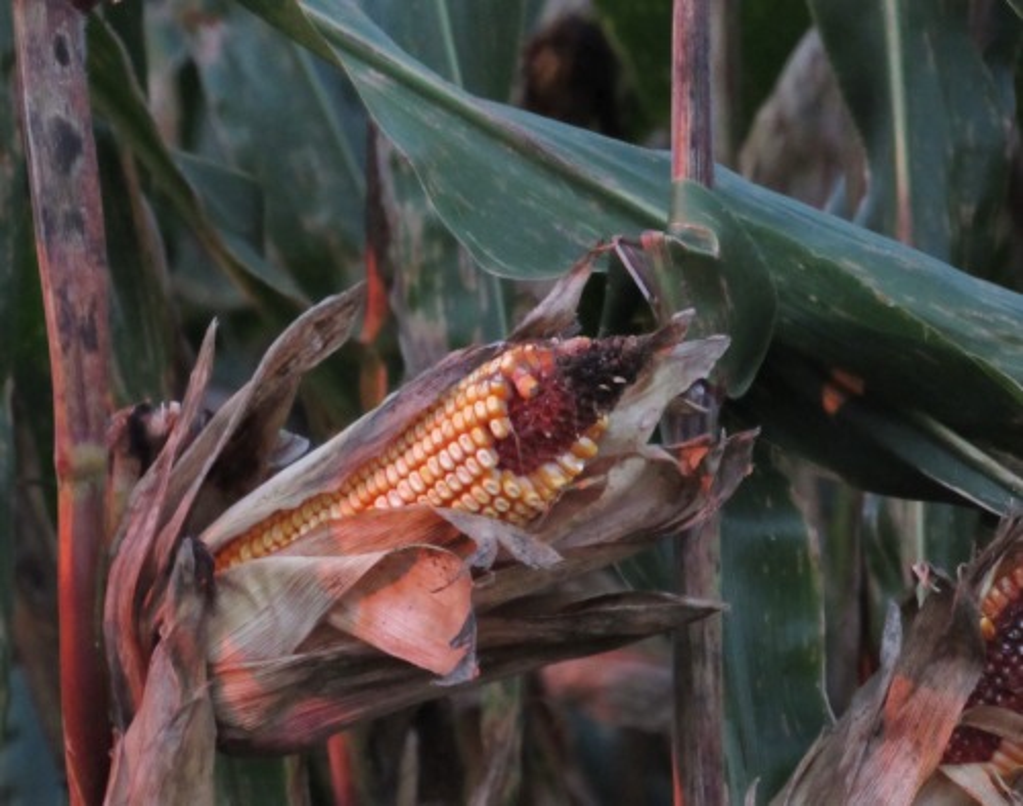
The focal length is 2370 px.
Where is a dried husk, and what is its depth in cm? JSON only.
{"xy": [402, 561], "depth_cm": 85.8}
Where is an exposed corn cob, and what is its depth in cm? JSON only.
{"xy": [479, 444], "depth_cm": 83.4}
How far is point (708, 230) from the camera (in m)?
0.948
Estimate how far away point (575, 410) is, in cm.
82.5
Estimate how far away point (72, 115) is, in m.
0.881
